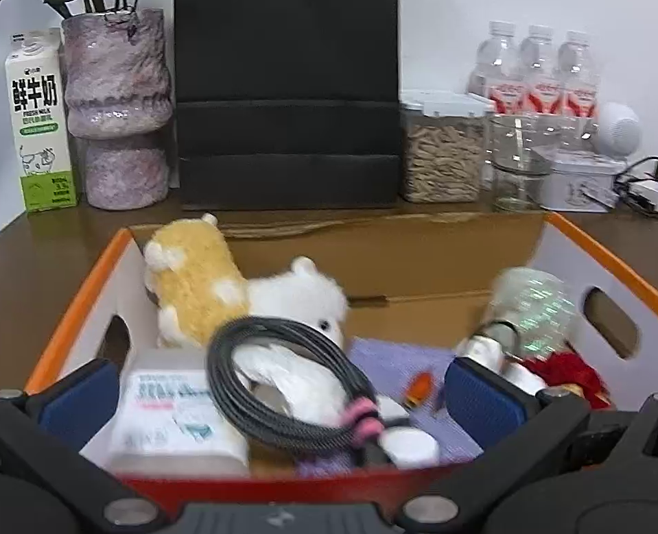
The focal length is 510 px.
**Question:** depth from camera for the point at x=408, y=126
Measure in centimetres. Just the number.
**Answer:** 57.1

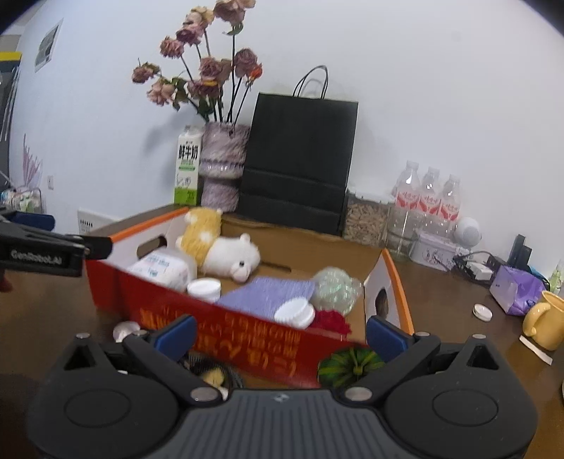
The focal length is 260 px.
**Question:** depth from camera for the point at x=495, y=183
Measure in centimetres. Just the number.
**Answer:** 53.3

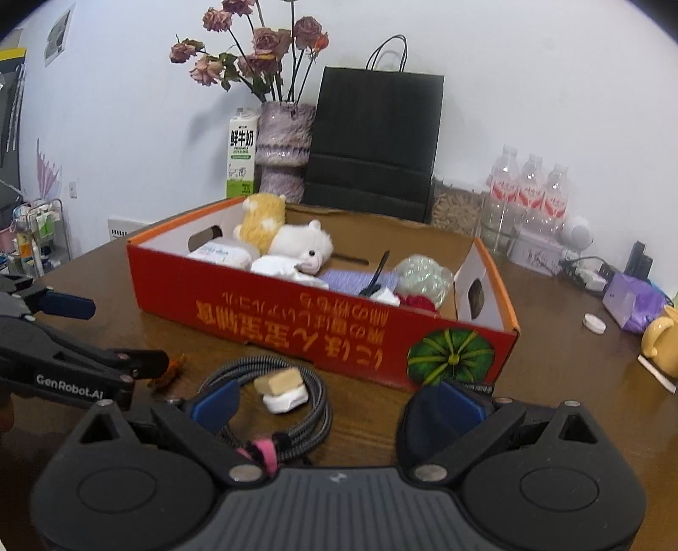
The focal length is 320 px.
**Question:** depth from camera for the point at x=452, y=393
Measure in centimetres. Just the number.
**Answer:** 11.4

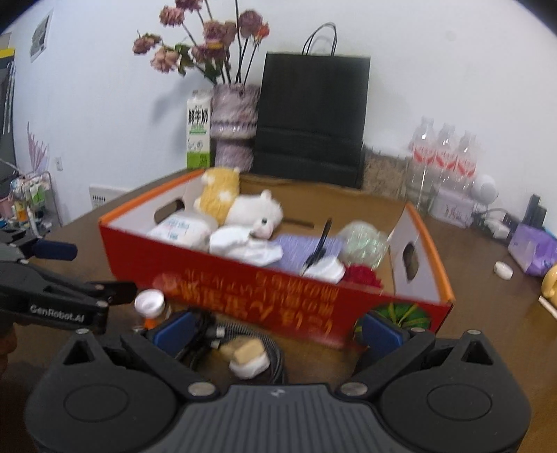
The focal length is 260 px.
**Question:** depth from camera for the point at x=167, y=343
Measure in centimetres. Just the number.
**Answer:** 9.7

